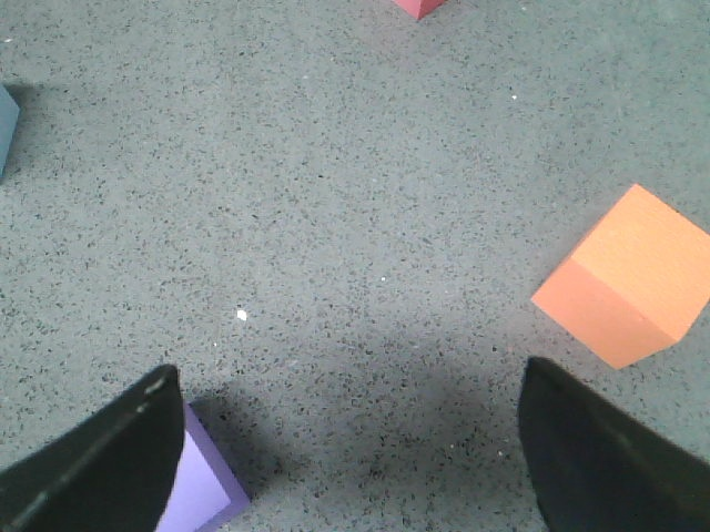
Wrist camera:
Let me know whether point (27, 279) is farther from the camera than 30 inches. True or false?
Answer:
false
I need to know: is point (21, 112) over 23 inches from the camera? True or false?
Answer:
false
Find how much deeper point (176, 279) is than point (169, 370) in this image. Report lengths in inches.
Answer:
About 8.1 inches further away.
